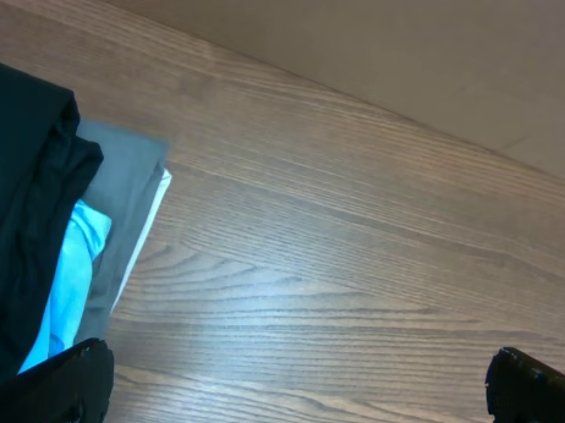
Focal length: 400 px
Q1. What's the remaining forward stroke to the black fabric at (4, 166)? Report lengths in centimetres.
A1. 15.3 cm

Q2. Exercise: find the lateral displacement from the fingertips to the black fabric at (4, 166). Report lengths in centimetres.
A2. left: 17.8 cm

